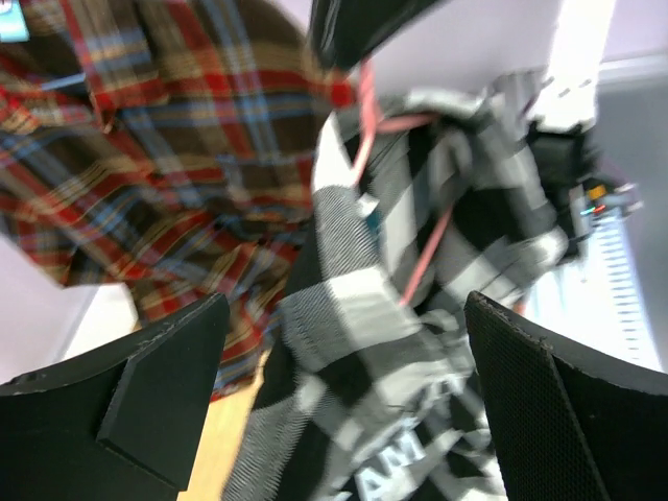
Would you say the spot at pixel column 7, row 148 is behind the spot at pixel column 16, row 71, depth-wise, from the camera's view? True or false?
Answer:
True.
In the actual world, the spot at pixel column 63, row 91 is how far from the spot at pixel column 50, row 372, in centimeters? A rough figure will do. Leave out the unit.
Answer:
37
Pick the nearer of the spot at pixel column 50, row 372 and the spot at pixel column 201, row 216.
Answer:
spot at pixel column 50, row 372
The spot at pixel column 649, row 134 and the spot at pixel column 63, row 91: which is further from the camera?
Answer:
spot at pixel column 649, row 134
